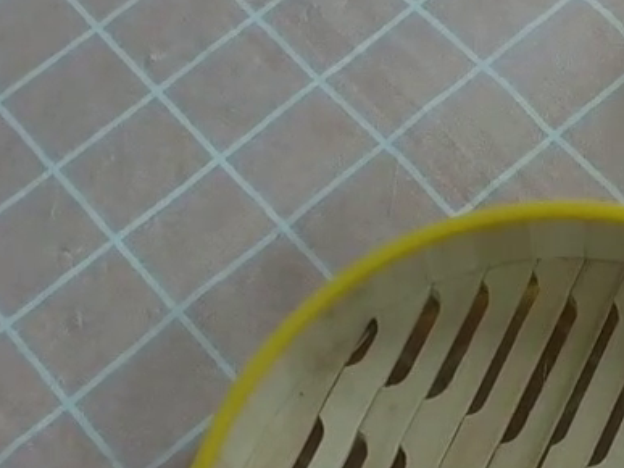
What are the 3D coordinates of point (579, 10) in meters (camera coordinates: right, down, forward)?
(0.103, -0.086, 0.556)

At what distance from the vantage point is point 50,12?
59.5cm

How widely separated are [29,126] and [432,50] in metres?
0.158

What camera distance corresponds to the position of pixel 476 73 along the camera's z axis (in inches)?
21.73

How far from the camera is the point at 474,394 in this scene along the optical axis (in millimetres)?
472

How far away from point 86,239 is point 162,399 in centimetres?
7.2

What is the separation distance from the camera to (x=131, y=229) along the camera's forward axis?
21.58 inches

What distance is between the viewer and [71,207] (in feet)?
1.825

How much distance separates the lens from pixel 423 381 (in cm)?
47.5

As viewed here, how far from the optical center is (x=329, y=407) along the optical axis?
472mm

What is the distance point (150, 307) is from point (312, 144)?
0.281ft

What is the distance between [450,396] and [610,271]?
6.6cm

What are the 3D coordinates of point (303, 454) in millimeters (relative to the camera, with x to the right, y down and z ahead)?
(-2, 71, 470)

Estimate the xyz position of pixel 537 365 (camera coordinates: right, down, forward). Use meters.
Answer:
(0.074, 0.043, 0.471)

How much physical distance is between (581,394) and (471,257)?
0.187 ft

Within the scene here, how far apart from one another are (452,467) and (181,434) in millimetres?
102

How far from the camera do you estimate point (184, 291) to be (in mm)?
534

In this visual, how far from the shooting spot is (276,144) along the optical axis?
0.553m
